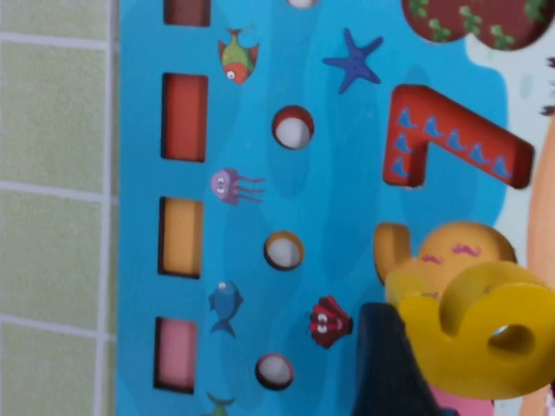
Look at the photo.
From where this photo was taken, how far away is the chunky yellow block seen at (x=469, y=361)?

111 mm.

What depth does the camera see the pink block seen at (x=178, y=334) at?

Approximately 178 mm.

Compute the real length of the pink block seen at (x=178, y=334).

Approximately 24 mm.

